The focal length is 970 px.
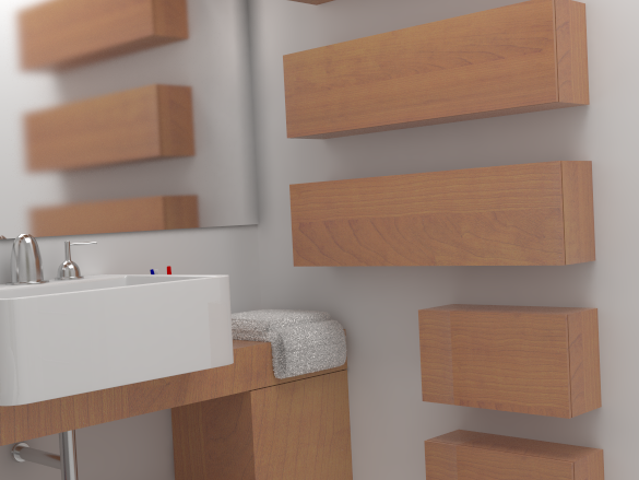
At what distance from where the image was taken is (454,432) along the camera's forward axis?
270 cm

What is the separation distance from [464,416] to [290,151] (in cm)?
99

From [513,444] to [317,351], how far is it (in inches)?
24.2

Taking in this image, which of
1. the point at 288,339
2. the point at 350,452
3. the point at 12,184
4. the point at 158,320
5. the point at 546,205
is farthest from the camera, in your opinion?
the point at 350,452

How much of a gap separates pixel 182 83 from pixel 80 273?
2.42ft

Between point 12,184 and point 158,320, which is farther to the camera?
point 12,184

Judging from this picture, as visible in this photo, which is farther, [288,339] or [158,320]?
[288,339]

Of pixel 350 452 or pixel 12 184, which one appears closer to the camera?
pixel 12 184

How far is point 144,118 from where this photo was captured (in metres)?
2.86

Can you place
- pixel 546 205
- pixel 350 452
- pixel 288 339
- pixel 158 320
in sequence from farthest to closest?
pixel 350 452
pixel 288 339
pixel 546 205
pixel 158 320

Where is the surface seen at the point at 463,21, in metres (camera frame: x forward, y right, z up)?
(2.47, 0.36, 0.54)

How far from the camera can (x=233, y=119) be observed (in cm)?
313

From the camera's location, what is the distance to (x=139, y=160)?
2839 mm

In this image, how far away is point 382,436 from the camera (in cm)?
291

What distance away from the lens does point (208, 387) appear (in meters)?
2.56

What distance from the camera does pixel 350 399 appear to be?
9.80 feet

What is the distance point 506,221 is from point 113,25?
1.25 m

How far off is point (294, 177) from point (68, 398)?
1156mm

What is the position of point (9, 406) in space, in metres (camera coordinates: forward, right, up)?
(2.11, -0.69, -0.37)

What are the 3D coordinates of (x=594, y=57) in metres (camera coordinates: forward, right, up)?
(2.42, 0.66, 0.44)

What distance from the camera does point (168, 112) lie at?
293 centimetres

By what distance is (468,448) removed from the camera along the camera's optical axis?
252cm

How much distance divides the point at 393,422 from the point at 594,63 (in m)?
1.16
